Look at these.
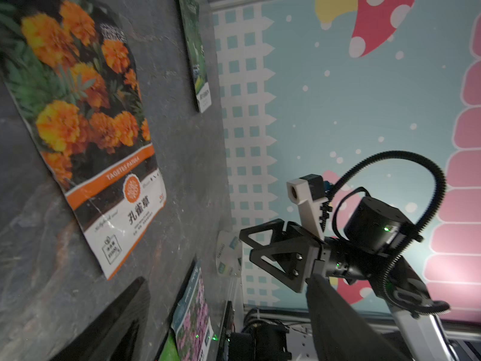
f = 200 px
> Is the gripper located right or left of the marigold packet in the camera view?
right
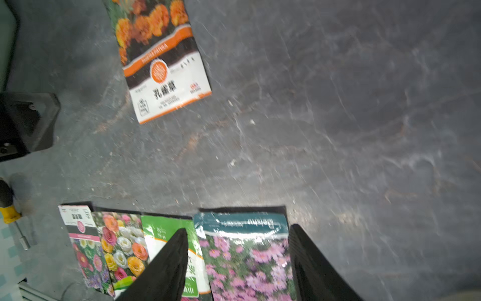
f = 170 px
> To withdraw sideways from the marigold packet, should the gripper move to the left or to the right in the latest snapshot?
right
